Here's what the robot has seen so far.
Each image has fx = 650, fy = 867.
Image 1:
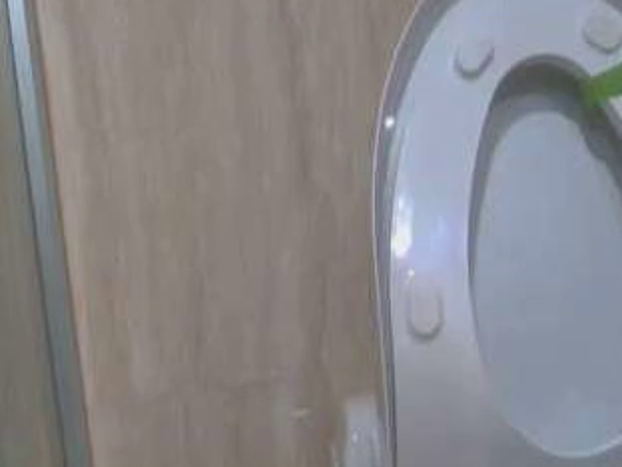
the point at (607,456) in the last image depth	64.6 cm
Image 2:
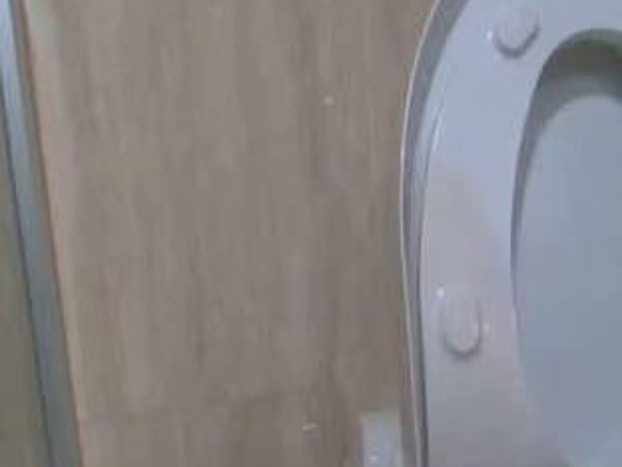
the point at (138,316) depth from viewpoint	87.9 cm
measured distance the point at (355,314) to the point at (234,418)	20.2 cm
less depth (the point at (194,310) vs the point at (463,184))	the point at (463,184)
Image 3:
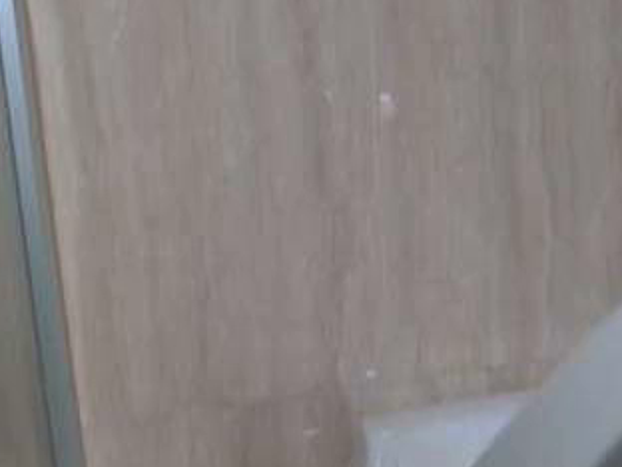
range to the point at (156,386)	88.3 cm
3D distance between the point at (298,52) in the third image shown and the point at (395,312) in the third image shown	29.3 cm
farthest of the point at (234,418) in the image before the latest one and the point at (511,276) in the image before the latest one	the point at (234,418) in the image before the latest one
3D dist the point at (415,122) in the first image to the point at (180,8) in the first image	42.7 cm
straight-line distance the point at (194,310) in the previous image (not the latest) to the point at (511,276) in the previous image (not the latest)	46.7 cm
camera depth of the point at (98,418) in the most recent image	88.1 cm
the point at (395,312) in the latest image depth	90.6 cm
